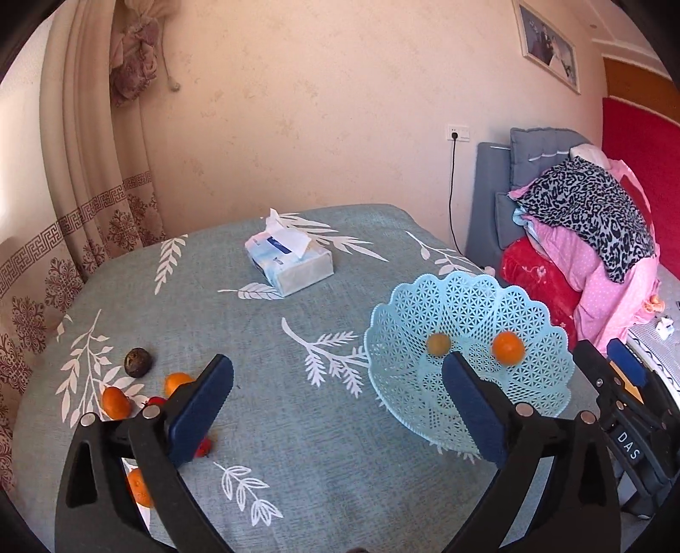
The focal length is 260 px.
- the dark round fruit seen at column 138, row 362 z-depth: 241 mm.
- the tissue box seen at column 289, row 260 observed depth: 350 mm.
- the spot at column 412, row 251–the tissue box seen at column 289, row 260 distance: 220 mm.
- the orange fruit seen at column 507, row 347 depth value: 225 mm.
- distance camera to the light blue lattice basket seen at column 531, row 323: 234 mm.
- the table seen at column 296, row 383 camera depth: 251 mm.
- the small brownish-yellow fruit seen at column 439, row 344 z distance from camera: 256 mm.
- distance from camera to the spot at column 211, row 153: 912 mm.
